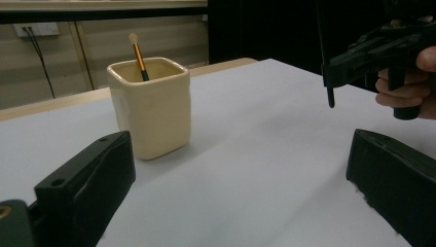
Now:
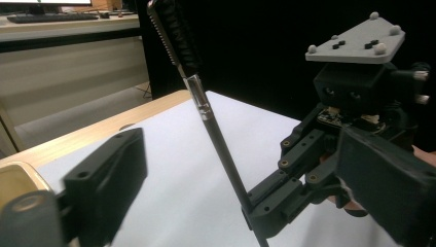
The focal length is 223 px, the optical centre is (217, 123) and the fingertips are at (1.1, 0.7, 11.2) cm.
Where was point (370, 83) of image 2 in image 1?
out of view
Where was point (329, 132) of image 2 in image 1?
[389, 37]
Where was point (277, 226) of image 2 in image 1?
[343, 80]
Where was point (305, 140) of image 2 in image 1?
[369, 41]
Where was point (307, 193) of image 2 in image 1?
[368, 60]
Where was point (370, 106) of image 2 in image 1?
[425, 8]
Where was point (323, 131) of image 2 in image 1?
[384, 36]
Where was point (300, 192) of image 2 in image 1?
[363, 60]
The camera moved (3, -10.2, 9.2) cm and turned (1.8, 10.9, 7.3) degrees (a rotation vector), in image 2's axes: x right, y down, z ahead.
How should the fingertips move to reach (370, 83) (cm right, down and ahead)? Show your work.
In image 1: out of view, so can't triangulate
Estimated depth ≈ 14.0 cm
Right of the camera = (x - centre x) × depth / focal length = (370 - 217) × 14.0 / 223 = 9.6 cm
Down from the camera = (y - centre y) × depth / focal length = (83 - 123) × 14.0 / 223 = -2.5 cm
From the fingertips = (right, down, depth) - fingertips = (9.6, -2.5, 14.0) - (1.1, 0.7, 11.2) = (8.5, -3.2, 2.8) cm
Between the fingers? no
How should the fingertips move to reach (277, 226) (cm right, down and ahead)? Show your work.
In image 1: (343, 80)
Lens distortion: small
Corrected for the turn = (343, 80) rotated by (-1.8, -10.9, -7.3) degrees = (286, 79)
Disparity in y = 79 - 226 = -147 px
Pixels from centre = 79 - 123 = -44 px
Depth = (focal length × move down - pixels from centre × move ahead) / disparity = (223 × (-10.2) - (-44) × 9.2) / (-147) = (-2274.6 - (-404.8)) / (-147) = -1869.8 / (-147) = 12.7 cm
Right of the camera = (x - centre x) × depth / focal length = (277 - 217) × 12.7 / 223 = 3.4 cm
Down from the camera = (y - centre y) × depth / focal length = (226 - 123) × 12.7 / 223 = 5.9 cm
From the fingertips = (right, down, depth) - fingertips = (3.4, 5.9, 12.7) - (1.1, 0.7, 11.2) = (2.3, 5.2, 1.5) cm
Between the fingers? no
